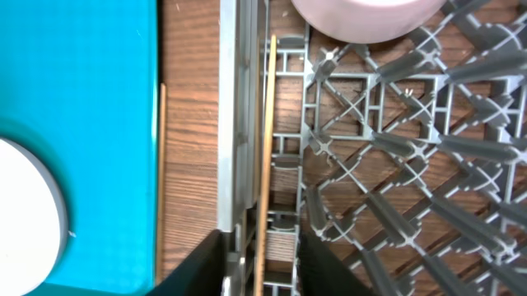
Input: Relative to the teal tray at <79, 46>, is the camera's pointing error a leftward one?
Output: no
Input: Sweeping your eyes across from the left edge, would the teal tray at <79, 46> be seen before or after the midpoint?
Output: before
